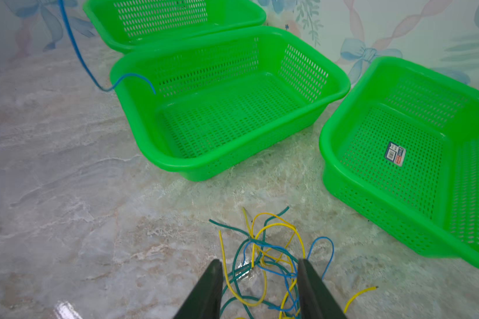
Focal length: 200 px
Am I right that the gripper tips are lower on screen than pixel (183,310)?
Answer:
No.
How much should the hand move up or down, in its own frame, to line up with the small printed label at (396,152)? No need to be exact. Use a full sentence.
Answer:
The up/down move of the end effector in its own frame that lines it up with the small printed label at (396,152) is 9cm down.
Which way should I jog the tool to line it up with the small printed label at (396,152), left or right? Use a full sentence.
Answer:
The small printed label at (396,152) lies to the gripper's right.
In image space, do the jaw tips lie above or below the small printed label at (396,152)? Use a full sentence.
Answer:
In the photo, the jaw tips are below the small printed label at (396,152).
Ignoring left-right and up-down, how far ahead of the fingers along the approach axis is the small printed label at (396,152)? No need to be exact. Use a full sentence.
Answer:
The forward distance from the fingertips along the gripper's pointing direction to the small printed label at (396,152) is 32cm.
